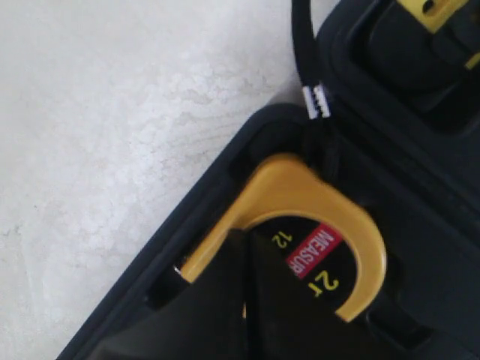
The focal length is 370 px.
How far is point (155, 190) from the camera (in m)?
0.155
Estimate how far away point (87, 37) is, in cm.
14.2
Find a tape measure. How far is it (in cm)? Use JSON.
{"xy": [283, 190], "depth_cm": 11.2}
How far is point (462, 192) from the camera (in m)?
0.116
